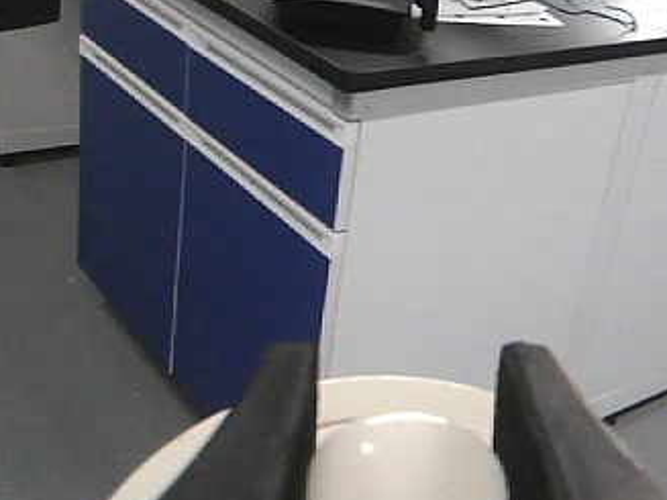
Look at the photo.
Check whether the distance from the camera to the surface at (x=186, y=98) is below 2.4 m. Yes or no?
yes
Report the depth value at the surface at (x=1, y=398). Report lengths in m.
~1.81 m
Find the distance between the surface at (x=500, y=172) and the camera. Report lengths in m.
~1.38 m
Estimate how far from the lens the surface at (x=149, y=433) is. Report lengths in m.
~1.76 m
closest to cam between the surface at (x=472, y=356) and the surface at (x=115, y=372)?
the surface at (x=472, y=356)
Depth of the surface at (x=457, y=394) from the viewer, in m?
~0.18 m
